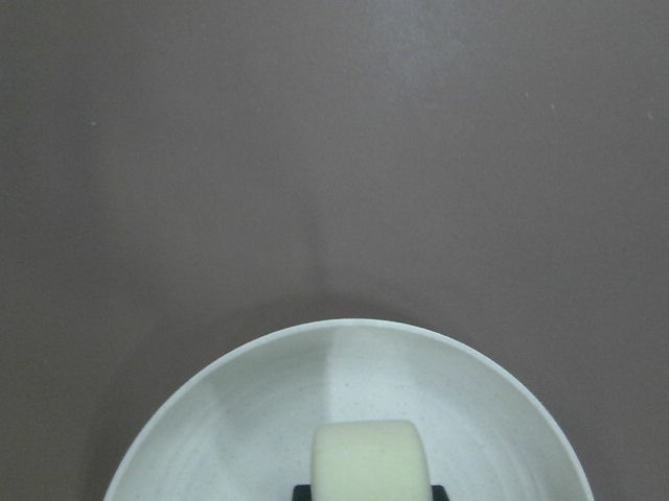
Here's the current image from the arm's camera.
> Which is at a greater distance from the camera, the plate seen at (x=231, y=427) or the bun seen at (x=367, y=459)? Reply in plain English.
Of the plate seen at (x=231, y=427) and the bun seen at (x=367, y=459), the one with the larger depth is the plate.
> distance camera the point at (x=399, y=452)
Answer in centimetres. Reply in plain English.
The point at (x=399, y=452) appears at a camera distance of 14.8 centimetres.
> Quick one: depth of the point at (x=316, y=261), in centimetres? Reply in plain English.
The camera sees the point at (x=316, y=261) at a depth of 23.0 centimetres.
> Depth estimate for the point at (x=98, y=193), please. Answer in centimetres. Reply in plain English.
The estimated depth of the point at (x=98, y=193) from the camera is 22.6 centimetres.
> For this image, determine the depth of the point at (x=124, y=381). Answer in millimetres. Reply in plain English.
The point at (x=124, y=381) lies at roughly 216 millimetres from the camera.
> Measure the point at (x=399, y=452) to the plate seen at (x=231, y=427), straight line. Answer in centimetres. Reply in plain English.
The 3D distance between the point at (x=399, y=452) and the plate seen at (x=231, y=427) comes to 8.9 centimetres.
